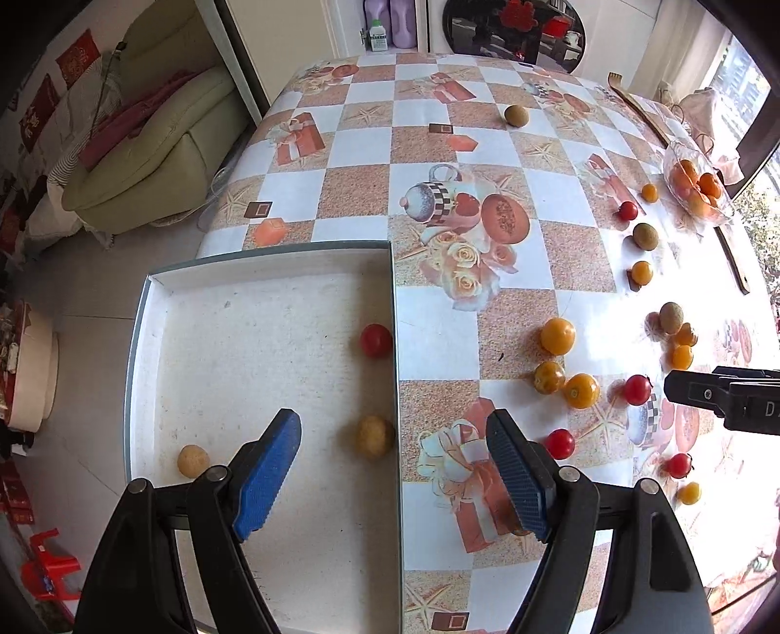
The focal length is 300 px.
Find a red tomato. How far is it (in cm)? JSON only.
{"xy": [376, 340], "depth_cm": 18.4}
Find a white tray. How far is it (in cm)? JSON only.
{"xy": [273, 264], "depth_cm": 20.5}
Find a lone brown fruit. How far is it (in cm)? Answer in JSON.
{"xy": [516, 116], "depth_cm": 24.7}
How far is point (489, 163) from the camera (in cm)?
24.6
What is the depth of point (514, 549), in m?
0.153
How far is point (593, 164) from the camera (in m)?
0.241
